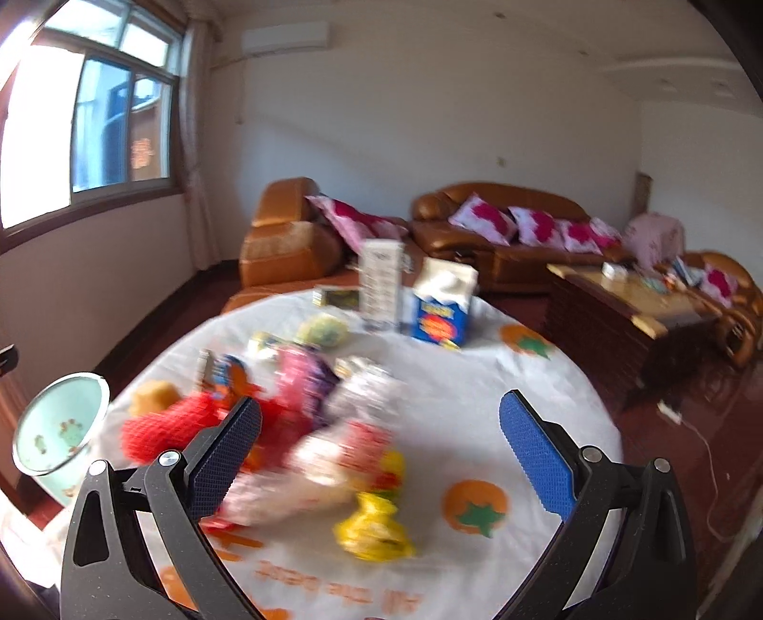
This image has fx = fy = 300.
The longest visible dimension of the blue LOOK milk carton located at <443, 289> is 11.6cm.
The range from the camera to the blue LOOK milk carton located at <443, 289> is 38.0cm.
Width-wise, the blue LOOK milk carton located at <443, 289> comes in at 7.7cm.
